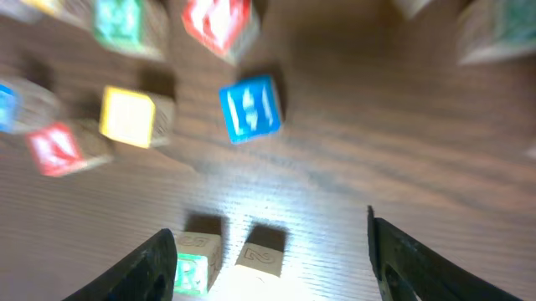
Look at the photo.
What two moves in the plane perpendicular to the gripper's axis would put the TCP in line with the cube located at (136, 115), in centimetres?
The gripper should go 7.9 centimetres left and 2.1 centimetres up.
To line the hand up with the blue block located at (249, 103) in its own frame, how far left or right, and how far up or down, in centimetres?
Go 0.9 centimetres left and 3.1 centimetres up.
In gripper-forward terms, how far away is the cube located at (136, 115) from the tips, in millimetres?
86 millimetres forward.
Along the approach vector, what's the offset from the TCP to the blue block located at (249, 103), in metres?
Estimated 0.079 metres.
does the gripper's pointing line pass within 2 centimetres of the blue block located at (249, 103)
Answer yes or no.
No.
